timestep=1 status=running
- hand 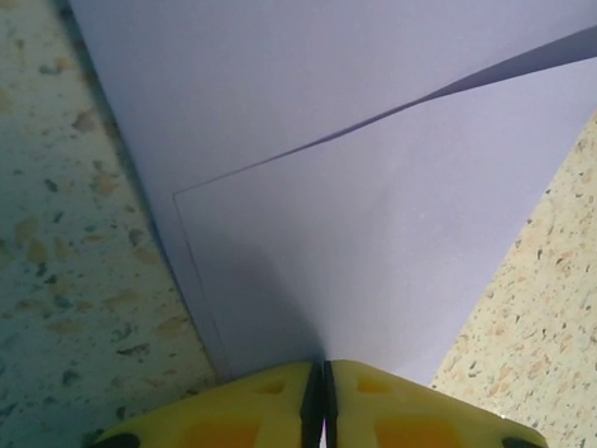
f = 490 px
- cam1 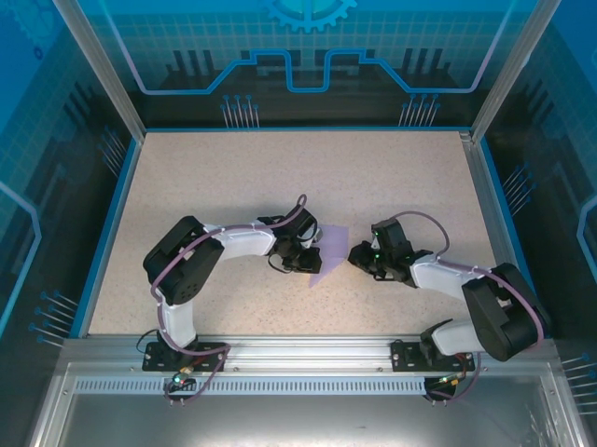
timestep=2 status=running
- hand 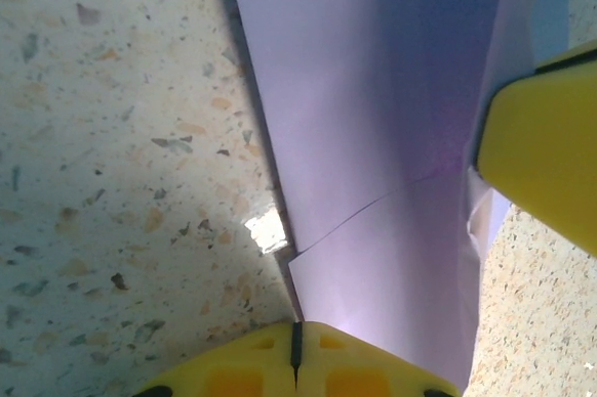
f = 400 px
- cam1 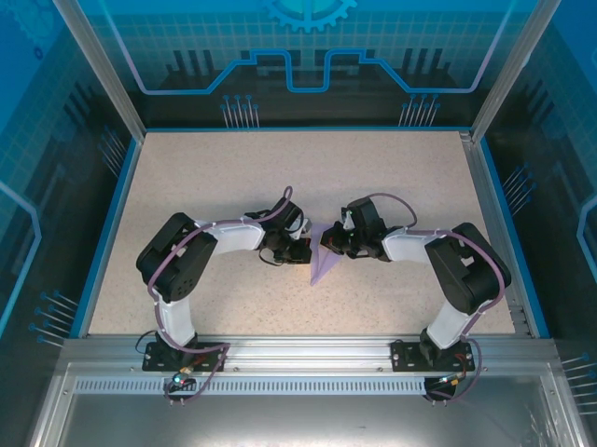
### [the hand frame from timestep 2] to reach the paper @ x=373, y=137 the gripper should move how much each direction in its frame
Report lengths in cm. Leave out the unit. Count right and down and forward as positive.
[1.6, -4.6, 1.3]

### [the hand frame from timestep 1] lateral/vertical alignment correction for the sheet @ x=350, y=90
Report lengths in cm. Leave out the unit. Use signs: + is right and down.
[0.4, -5.3]

